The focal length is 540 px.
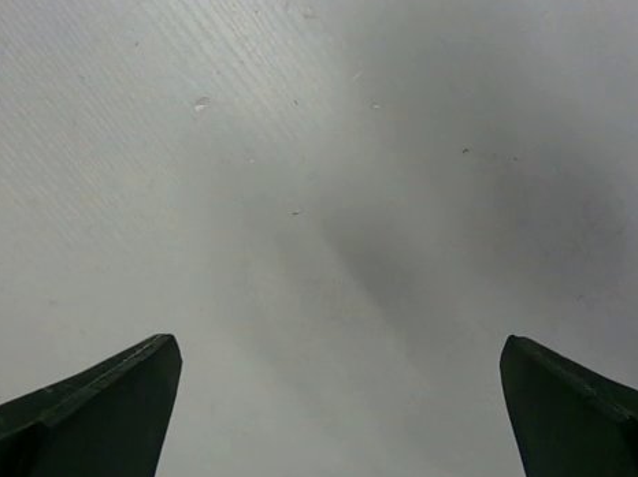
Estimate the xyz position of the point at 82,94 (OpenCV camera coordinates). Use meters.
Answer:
(-0.089, -0.054, 0.210)

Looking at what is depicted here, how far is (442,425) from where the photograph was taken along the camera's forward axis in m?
0.248

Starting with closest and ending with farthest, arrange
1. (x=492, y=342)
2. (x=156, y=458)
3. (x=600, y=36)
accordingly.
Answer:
(x=156, y=458), (x=600, y=36), (x=492, y=342)

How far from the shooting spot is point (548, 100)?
7.06 inches

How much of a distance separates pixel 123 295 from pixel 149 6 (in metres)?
0.125

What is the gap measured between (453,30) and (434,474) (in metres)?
0.207

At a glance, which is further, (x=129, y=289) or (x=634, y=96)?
(x=129, y=289)

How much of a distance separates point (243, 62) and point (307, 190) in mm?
51

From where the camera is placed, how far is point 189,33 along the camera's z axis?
19.3 cm

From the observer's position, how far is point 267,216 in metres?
0.218

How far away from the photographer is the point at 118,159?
0.718 ft

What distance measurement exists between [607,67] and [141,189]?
0.176 m

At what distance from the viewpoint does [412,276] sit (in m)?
0.217

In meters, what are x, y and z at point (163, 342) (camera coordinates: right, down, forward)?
(-0.040, 0.027, 0.139)

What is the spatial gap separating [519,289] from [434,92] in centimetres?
8.5

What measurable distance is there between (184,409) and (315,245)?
0.122 metres

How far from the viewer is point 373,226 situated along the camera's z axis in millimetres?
211

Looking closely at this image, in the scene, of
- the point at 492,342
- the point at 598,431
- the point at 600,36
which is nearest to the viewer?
the point at 598,431

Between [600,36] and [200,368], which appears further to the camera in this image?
[200,368]

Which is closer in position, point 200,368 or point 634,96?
point 634,96

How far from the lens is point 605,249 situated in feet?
0.647

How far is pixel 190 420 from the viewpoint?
277mm

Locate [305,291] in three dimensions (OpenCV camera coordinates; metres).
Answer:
(-0.005, 0.023, 0.230)
